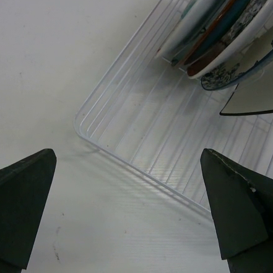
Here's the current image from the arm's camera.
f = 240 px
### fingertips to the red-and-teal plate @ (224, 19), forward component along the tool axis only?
Approx. 0.192 m

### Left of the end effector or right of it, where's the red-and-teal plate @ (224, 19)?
Right

